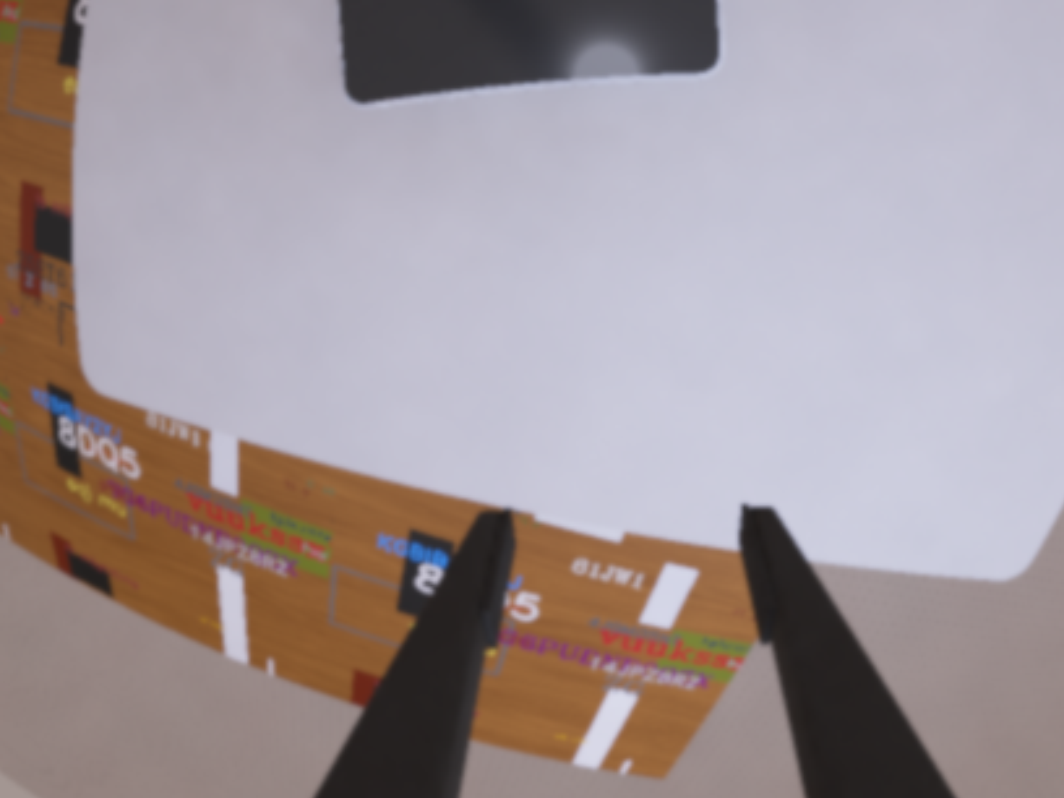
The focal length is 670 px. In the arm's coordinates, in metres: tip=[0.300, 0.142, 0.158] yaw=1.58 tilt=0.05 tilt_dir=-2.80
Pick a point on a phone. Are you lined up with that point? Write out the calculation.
Phone: pixel (530, 1)
Where the gripper would land: (629, 284)
Gap right in the image ≈ -0.036 m
Gap up in the image ≈ 0.116 m
Image right, in the arm's axes = (cos(yaw), sin(yaw)) = (cos(1.58), sin(1.58)) = (-0.009, 1.000)
Image up, in the arm's axes = (-sin(yaw), cos(yaw)) = (-1.000, -0.009)
Move = gap right × image right + gap up × image up = -0.036 × (-0.009, 1.000) + 0.116 × (-1.000, -0.009) = (-0.116, -0.037) m
New position = tip + move = (0.300, 0.142) + (-0.116, -0.037) = (0.184, 0.105) m
Length of the move = √((-0.116)² + (-0.037)²) = 0.122 m
Lined up (within 0.02 m)? 0.122 ≥ 0.02, so no
